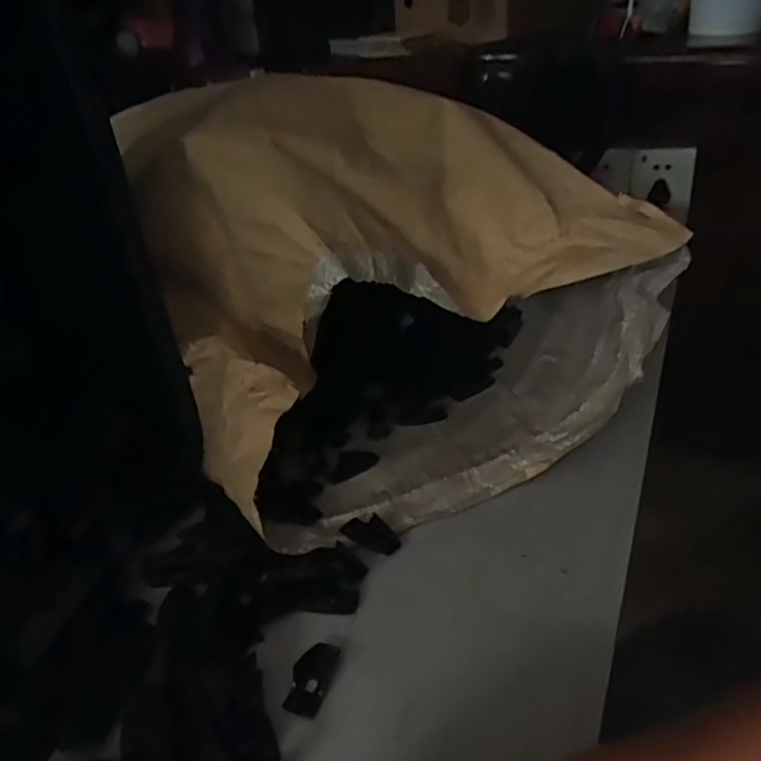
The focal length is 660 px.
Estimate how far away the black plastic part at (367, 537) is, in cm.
44.4
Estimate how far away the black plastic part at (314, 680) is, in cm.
36.1
